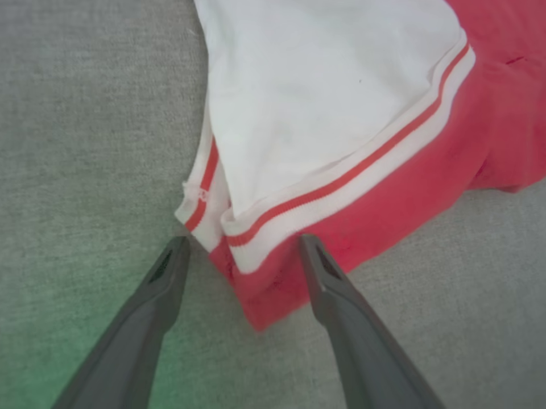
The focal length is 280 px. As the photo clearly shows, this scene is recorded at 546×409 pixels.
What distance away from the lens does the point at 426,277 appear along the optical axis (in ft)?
0.409

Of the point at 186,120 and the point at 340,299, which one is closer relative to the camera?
the point at 340,299

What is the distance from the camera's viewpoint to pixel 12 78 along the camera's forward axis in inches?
3.59

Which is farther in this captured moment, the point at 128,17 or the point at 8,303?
the point at 128,17

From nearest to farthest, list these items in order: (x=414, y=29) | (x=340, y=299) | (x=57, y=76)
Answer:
(x=340, y=299) < (x=57, y=76) < (x=414, y=29)

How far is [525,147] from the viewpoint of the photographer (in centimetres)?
14.6

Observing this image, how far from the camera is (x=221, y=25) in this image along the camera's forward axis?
0.112m

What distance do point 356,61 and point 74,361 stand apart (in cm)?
15.8

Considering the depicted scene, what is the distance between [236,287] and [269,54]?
9.2 centimetres

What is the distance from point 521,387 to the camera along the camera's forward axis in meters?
0.138

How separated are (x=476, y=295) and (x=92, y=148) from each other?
174 millimetres

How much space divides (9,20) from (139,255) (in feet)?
0.362

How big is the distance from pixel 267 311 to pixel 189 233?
0.039m

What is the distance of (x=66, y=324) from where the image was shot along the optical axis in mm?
81

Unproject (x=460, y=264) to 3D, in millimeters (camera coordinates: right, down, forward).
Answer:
(84, 27, 131)

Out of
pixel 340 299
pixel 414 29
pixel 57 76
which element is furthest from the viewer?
pixel 414 29

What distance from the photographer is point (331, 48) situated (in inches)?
4.84

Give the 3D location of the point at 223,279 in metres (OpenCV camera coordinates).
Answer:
(-0.017, 0.026, 0.098)

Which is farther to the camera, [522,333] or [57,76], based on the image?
[522,333]

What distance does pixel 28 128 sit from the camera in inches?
3.50

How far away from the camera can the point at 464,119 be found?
13.7 centimetres

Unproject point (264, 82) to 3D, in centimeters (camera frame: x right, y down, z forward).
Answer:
(-0.3, -4.9, 10.9)

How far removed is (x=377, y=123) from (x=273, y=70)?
0.051m
